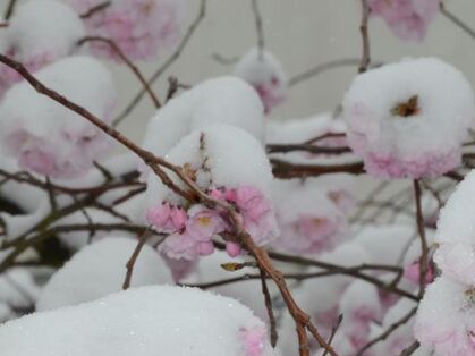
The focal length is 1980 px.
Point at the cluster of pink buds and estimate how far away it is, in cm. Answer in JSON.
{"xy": [221, 187], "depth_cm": 125.4}
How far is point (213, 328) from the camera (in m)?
0.987
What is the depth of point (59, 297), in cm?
143.3
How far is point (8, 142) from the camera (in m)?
1.611
